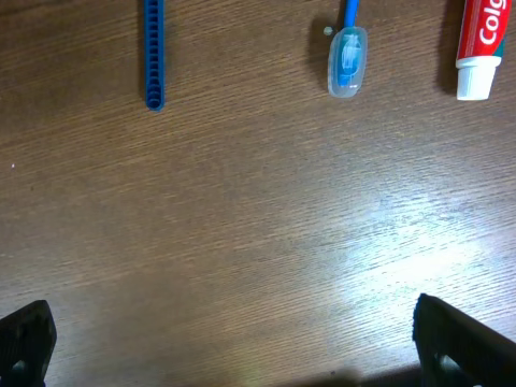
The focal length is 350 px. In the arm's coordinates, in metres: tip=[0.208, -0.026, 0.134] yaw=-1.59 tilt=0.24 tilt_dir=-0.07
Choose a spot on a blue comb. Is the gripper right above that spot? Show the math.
Blue comb: at (155, 73)
Going straight down, the gripper lands at: (218, 203)
Error right in the picture ≈ -0.040 m
Error up in the picture ≈ 0.084 m
Picture right, in the arm's axes = (cos(yaw), sin(yaw)) = (cos(-1.59), sin(-1.59)) = (-0.019, -1.000)
Picture up, in the arm's axes = (-sin(yaw), cos(yaw)) = (1.000, -0.019)
Move = error right · picture right + error up · picture up = -0.040 · (-0.019, -1.000) + 0.084 · (1.000, -0.019) = (0.085, 0.038) m
Target = tip + move = (0.208, -0.026) + (0.085, 0.038) = (0.293, 0.012) m
Length of the move = √(0.085² + 0.038²) = 0.093 m
Lined up (within 0.02 m)? 0.093 ≥ 0.02, so no
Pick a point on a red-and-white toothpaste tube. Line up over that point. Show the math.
Red-and-white toothpaste tube: at (471, 60)
Going straight down, the gripper lands at: (218, 203)
Error right in the picture ≈ 0.148 m
Error up in the picture ≈ 0.092 m
Picture right, in the arm's axes = (cos(yaw), sin(yaw)) = (cos(-1.59), sin(-1.59)) = (-0.019, -1.000)
Picture up, in the arm's axes = (-sin(yaw), cos(yaw)) = (1.000, -0.019)
Move = error right · picture right + error up · picture up = 0.148 · (-0.019, -1.000) + 0.092 · (1.000, -0.019) = (0.089, -0.150) m
Target = tip + move = (0.208, -0.026) + (0.089, -0.150) = (0.297, -0.176) m
Length of the move = √(0.089² + (-0.150)²) = 0.174 m
Already lined up (within 0.02 m)? 0.174 ≥ 0.02, so no
